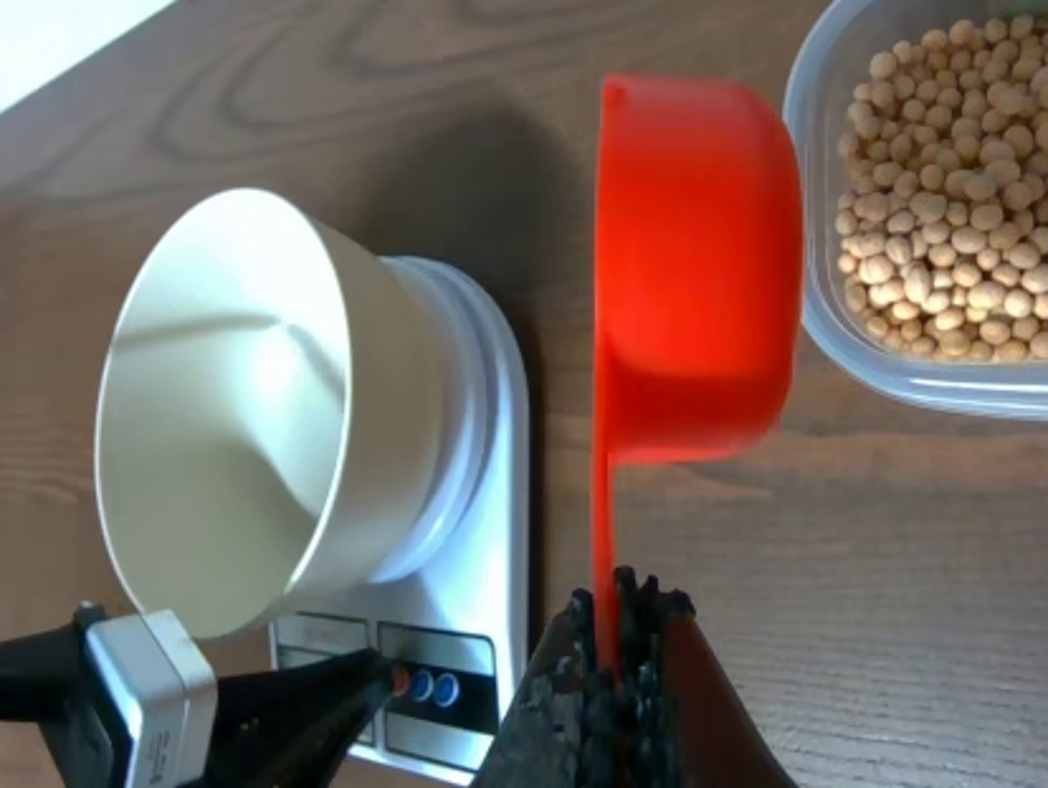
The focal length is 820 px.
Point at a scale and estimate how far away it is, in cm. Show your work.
Pixel: (439, 609)
Endpoints: (363, 756), (500, 312)
Size in the image = √((500 − 363)² + (756 − 312)²) = 465 px
Actual size ≈ 20.3 cm
Depth = focal length × actual size / size in the image = 820 × 20.3 / 465 = 35.8 cm
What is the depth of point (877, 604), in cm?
26.0
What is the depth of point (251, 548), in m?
0.35
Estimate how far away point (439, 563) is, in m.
0.34
